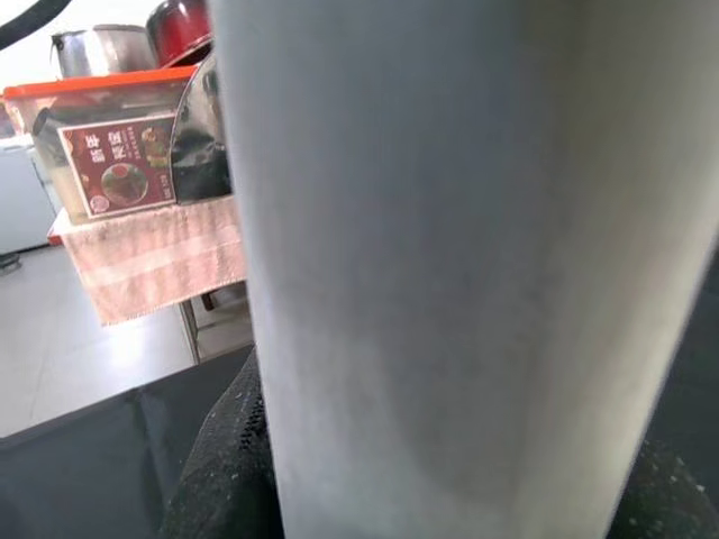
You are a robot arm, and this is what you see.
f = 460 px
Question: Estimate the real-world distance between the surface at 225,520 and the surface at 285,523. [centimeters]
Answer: 1.0 centimeters

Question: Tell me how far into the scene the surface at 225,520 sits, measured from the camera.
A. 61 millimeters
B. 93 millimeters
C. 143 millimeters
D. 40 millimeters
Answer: A

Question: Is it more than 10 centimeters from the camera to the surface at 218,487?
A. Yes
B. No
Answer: B

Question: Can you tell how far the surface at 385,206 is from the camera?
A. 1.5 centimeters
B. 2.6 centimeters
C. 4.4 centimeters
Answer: C

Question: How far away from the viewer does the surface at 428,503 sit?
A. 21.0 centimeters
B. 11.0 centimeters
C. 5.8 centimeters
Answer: C

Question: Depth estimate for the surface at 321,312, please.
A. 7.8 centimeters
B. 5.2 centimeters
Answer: B

